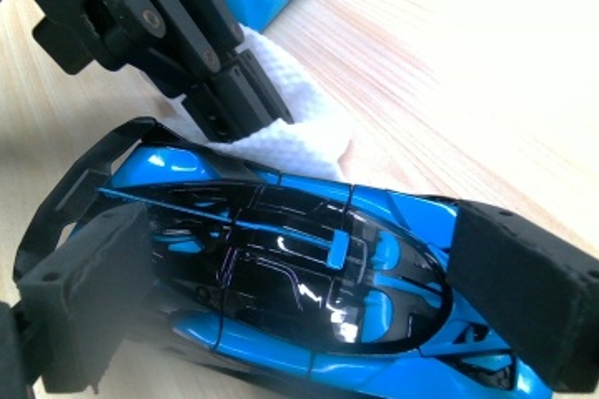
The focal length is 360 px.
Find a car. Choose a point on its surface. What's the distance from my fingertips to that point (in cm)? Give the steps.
Where the fingertips would meet: at (297, 220), depth ≈ 11.2 cm
Car: at (301, 295), depth ≈ 9.1 cm
Forward = object depth − fingertip depth = 9.1 − 11.2 = -2.1 cm
Right of the fingertips ≈ 0.0 cm
Down from the fingertips ≈ 1.8 cm
Distance = √(forward² + right² + down²) = √((-2.1)² + 0.0² + 1.8²) = 2.8 cm
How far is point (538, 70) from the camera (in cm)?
18.4
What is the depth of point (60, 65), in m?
0.122
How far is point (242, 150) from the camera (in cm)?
12.3
